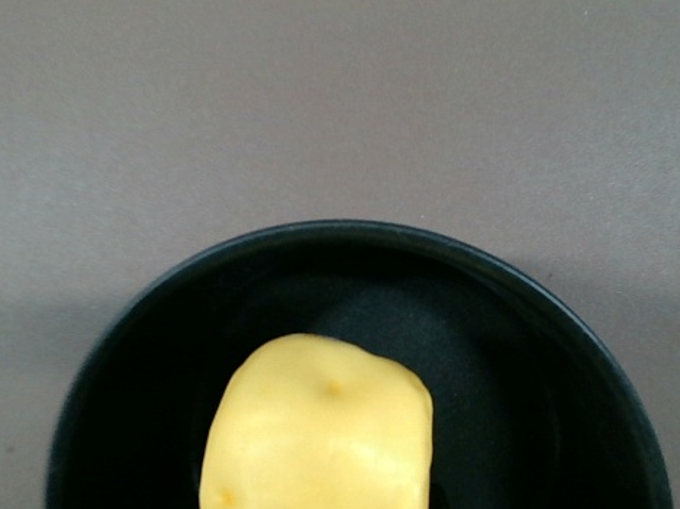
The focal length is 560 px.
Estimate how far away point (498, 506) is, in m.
0.224
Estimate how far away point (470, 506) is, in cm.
22.5
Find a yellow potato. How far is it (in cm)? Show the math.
Pixel: (316, 467)
Edge pixels: (200, 493), (426, 493)
Span in the image = 426 − 200 = 226 px
Real span ≈ 5.0 cm
Distance = focal length × real span / span in the image = 560 × 5.0 / 226 = 12.4 cm
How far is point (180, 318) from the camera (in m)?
0.187
